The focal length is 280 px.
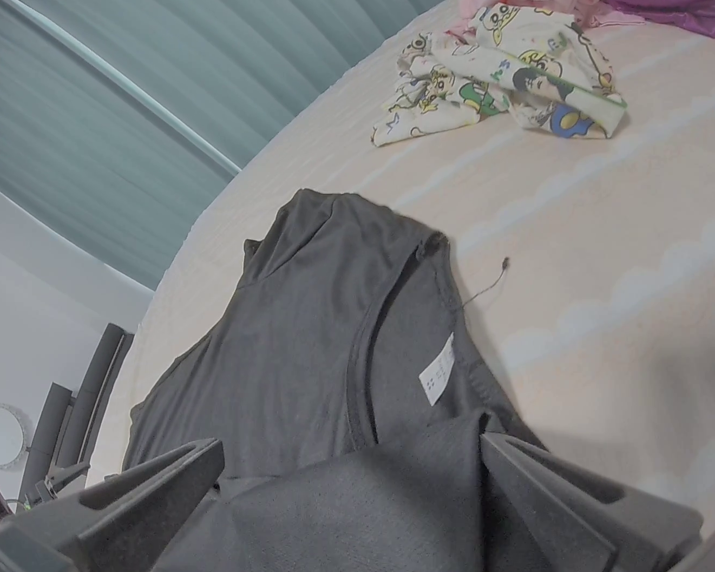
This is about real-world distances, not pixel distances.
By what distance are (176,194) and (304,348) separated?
6.296ft

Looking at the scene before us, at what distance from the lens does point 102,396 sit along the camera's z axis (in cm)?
149.2

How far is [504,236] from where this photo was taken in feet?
0.495

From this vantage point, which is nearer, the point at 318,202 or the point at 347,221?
the point at 347,221

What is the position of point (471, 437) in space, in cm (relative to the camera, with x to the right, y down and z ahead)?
(4.3, 5.5, 9.2)

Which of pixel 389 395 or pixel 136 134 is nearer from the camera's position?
pixel 389 395

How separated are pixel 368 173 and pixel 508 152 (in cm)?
15.4

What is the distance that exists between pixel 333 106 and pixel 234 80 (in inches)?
37.00

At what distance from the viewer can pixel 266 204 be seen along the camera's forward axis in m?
0.518

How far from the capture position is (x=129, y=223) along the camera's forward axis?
66.17 inches

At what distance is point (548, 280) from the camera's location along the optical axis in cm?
12.3

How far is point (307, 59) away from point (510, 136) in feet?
4.601

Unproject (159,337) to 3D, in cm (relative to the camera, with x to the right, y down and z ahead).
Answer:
(-48.0, 12.2, 58.2)

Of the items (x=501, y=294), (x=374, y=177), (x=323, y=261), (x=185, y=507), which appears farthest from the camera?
(x=374, y=177)

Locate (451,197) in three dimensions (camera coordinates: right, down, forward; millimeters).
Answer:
(68, -64, 196)

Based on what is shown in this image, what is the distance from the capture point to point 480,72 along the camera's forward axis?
182 mm

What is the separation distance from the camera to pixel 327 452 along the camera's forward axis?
0.469 ft

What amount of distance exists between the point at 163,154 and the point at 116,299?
136.1 cm

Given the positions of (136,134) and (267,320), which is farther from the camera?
(136,134)

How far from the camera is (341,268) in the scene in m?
0.223

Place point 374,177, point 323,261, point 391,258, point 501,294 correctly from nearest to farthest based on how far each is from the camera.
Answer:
point 501,294
point 391,258
point 323,261
point 374,177

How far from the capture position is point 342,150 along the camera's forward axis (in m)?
0.403

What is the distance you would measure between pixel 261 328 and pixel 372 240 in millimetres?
139
